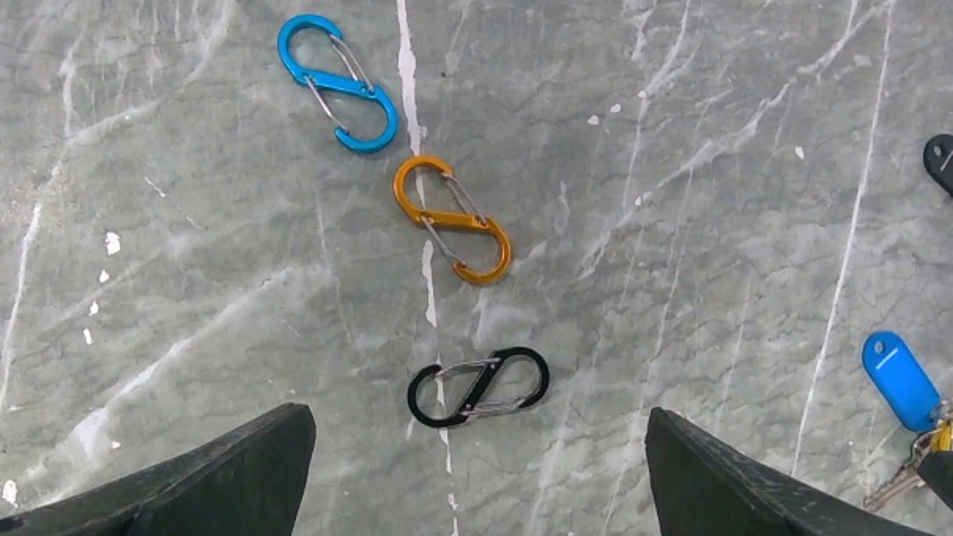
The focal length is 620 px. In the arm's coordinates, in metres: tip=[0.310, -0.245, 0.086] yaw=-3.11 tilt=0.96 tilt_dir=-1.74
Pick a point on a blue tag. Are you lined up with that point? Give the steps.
Blue tag: at (893, 371)
Spot straight below the gripper: (455, 414)
Offset right in the picture ≈ 0.191 m
Offset up in the picture ≈ 0.017 m
Picture right, in the arm's axes = (cos(yaw), sin(yaw)) = (cos(-3.11), sin(-3.11)) = (-1.000, -0.032)
Picture up, in the arm's axes = (-sin(yaw), cos(yaw)) = (0.032, -1.000)
Move = offset right × picture right + offset up × picture up = 0.191 × (-1.000, -0.032) + 0.017 × (0.032, -1.000) = (-0.190, -0.023) m
New position = tip + move = (0.310, -0.245) + (-0.190, -0.023) = (0.120, -0.268) m
Distance to move = √((-0.190)² + (-0.023)²) = 0.191 m
Lined up (within 0.02 m)? 0.191 ≥ 0.02, so no
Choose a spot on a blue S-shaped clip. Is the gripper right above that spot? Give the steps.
Blue S-shaped clip: at (320, 82)
Spot straight below the gripper: (455, 414)
Offset right in the picture ≈ -0.047 m
Offset up in the picture ≈ 0.113 m
Picture right, in the arm's axes = (cos(yaw), sin(yaw)) = (cos(-3.11), sin(-3.11)) = (-1.000, -0.032)
Picture up, in the arm's axes = (-sin(yaw), cos(yaw)) = (0.032, -1.000)
Move = offset right × picture right + offset up × picture up = -0.047 × (-1.000, -0.032) + 0.113 × (0.032, -1.000) = (0.051, -0.111) m
New position = tip + move = (0.310, -0.245) + (0.051, -0.111) = (0.361, -0.356) m
Distance to move = √(0.051² + (-0.111)²) = 0.122 m
Lined up (within 0.02 m)? 0.122 ≥ 0.02, so no
